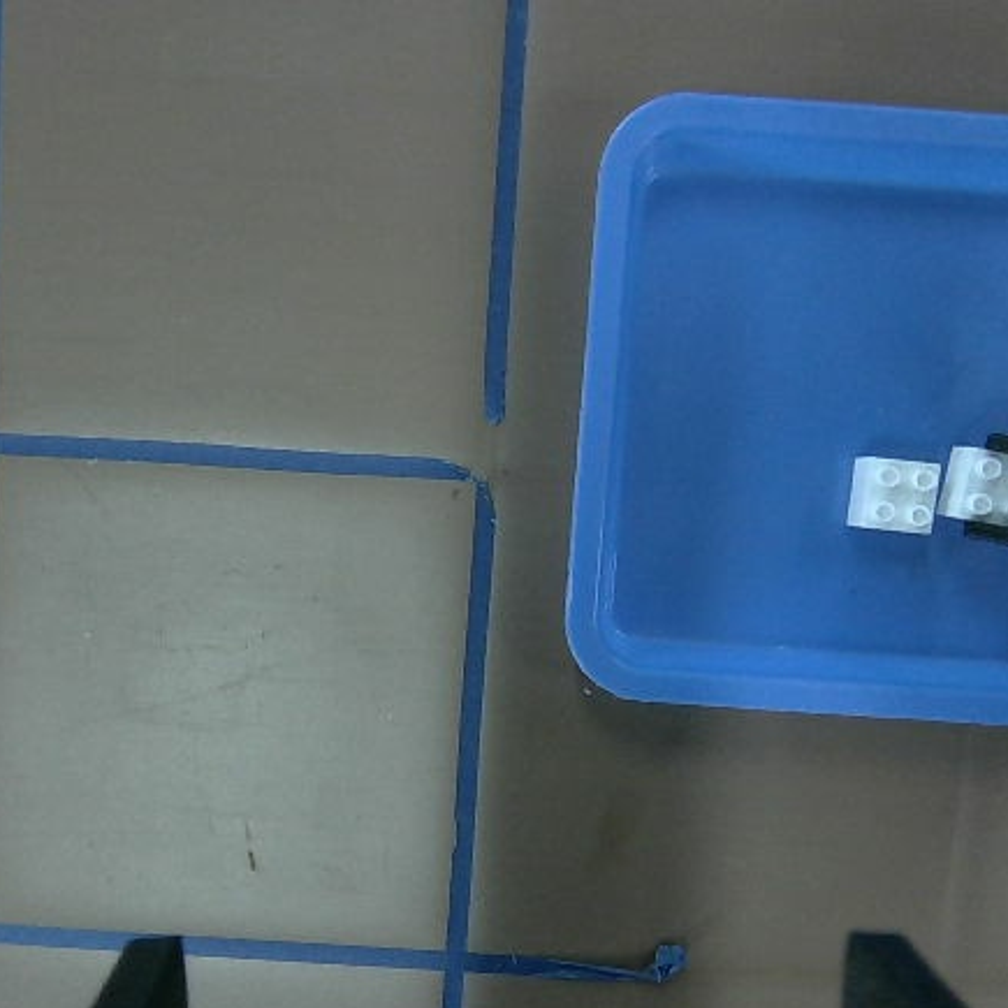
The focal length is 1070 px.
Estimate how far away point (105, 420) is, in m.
0.506
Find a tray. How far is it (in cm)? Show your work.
Pixel: (830, 283)
Endpoints: (866, 715), (905, 109)
Size in the image = sqrt((905 - 866)^2 + (715 - 109)^2) = 607 px
Actual size ≈ 26.3 cm
Distance from the camera = focal length * actual size / size in the image = 1070 * 26.3 / 607 = 46.4 cm
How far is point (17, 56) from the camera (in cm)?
49.3
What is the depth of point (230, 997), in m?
0.528
